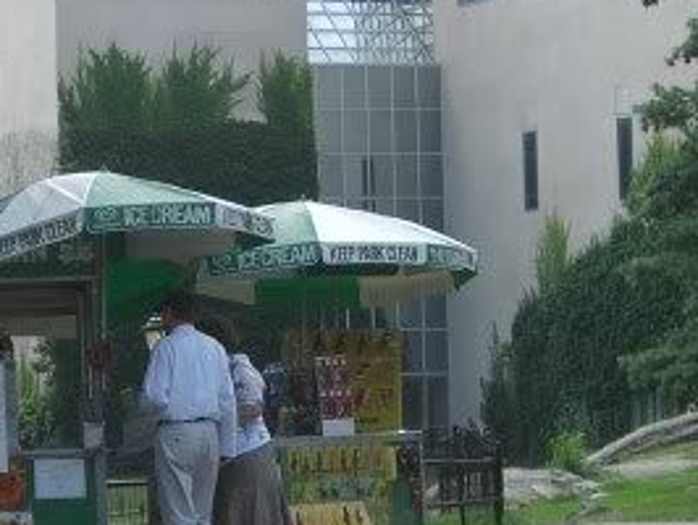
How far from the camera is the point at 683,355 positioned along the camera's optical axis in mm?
47203

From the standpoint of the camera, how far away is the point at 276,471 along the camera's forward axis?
731 inches

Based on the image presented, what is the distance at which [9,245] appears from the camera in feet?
58.0

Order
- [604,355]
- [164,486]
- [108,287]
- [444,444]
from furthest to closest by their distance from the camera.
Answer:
[604,355] → [444,444] → [108,287] → [164,486]

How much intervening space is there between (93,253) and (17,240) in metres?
1.28

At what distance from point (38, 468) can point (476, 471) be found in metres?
9.13

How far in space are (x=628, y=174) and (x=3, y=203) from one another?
6258 centimetres

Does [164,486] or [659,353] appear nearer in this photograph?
[164,486]

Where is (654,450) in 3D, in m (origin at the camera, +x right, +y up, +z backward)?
(6.42, -3.95, -59.49)

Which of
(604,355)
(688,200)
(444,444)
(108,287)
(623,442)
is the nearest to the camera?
(108,287)

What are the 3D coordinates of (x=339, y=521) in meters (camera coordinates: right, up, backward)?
(-0.06, -1.78, -19.37)

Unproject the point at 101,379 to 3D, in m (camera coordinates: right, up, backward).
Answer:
(-1.63, -0.77, -18.38)

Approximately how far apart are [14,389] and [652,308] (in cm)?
5946

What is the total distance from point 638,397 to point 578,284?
215 inches

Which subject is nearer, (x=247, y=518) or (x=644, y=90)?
(x=247, y=518)

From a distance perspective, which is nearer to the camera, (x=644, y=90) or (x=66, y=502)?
(x=66, y=502)

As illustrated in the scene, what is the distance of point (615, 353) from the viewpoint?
7755cm

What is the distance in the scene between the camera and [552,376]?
80.2m

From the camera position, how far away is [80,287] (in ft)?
61.2

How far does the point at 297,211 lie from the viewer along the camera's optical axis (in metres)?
21.0

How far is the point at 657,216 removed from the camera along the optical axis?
4705 cm

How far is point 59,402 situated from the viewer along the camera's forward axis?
737 inches

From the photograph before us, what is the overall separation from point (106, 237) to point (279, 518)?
2.65m
